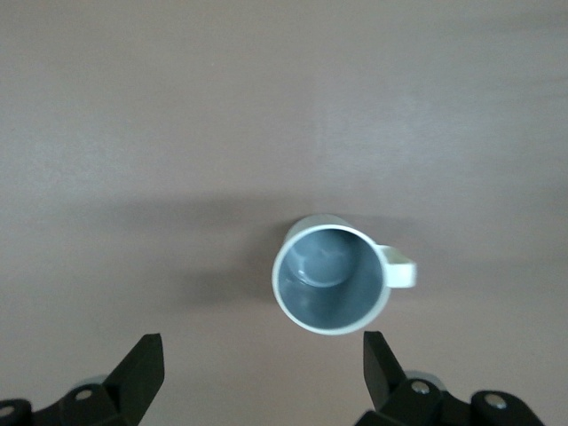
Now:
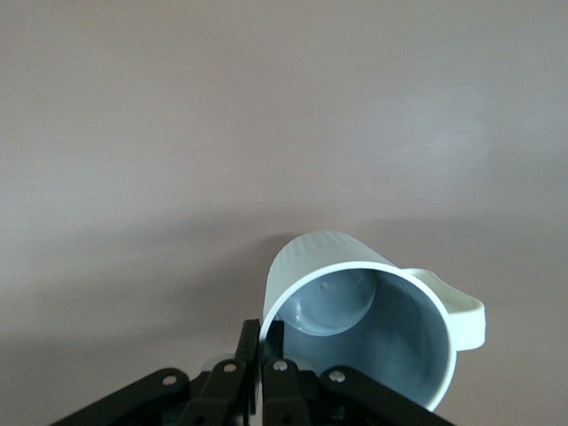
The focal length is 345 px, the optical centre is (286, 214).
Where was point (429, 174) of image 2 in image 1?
[262, 168]
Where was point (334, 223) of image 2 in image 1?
[178, 201]
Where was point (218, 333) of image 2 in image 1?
[74, 287]
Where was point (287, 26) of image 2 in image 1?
[150, 21]
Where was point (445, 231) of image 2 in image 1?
[271, 219]
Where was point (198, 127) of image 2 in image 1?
[67, 102]
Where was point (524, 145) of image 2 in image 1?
[344, 152]
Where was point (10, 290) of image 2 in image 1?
out of view
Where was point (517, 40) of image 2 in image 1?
[345, 60]
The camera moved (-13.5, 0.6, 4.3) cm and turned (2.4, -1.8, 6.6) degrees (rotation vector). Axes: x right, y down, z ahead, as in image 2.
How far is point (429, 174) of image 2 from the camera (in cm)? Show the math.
Same point in image 1: (262, 168)
Lens distortion: small
Without the rotation = (262, 168) rotated by (-2.4, 1.8, -6.6) degrees = (269, 185)
Parallax in x = 269 − 429 = -160 px
Pixels from centre = 269 − 286 = -17 px
Depth = (focal length × move right − pixels from centre × move ahead) ÷ parallax = (345 × (-13.5) − (-17) × 4.3) ÷ (-160) = (-4657.5 − (-73.1)) ÷ (-160) = -4584.4 ÷ (-160) = 28.7 cm
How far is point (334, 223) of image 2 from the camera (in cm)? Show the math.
Same point in image 1: (178, 201)
Lens distortion: small
Without the rotation = (178, 201) rotated by (-2.4, 1.8, -6.6) degrees = (190, 227)
Parallax in x = 190 − 334 = -144 px
Pixels from centre = 190 − 286 = -96 px
Depth = (focal length × move right − pixels from centre × move ahead) ÷ parallax = (345 × (-13.5) − (-96) × 4.3) ÷ (-144) = (-4657.5 − (-412.8)) ÷ (-144) = -4244.7 ÷ (-144) = 29.5 cm
